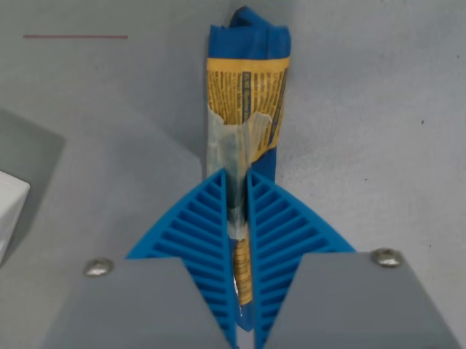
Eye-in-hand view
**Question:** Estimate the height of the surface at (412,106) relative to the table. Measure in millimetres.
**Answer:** 0 mm

